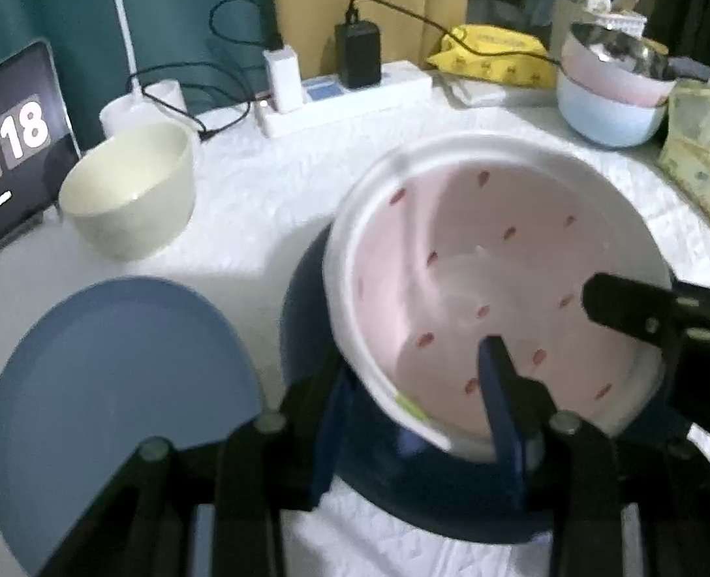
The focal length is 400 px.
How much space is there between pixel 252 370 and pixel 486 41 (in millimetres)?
419

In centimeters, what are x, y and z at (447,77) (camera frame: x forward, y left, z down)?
(41.1, -10.3, -24.7)

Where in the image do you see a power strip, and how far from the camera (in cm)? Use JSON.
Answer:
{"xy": [344, 94], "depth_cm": 38.2}

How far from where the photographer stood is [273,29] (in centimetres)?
39.2

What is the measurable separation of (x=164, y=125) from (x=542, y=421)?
34.4cm

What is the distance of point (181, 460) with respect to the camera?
0.263ft

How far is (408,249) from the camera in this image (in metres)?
0.17

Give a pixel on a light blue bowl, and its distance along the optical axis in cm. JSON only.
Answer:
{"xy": [614, 100], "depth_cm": 27.0}

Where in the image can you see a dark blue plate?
[436,498]

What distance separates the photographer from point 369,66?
0.37 metres

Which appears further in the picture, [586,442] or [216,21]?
[216,21]

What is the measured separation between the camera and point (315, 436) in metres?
0.08

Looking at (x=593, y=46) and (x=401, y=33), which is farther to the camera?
(x=401, y=33)

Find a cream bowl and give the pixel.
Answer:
(130,192)

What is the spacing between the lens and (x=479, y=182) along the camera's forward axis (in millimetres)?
159

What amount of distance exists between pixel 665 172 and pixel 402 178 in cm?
33.3

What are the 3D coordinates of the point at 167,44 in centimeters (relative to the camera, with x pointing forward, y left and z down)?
(34.1, 21.7, -25.4)

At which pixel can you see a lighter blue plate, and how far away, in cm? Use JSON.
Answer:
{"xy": [115, 415], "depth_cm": 20.2}

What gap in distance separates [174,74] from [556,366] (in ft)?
1.50

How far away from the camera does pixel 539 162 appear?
148 mm

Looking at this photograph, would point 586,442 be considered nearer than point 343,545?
Yes

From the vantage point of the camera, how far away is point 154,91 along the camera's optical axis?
34.2 centimetres
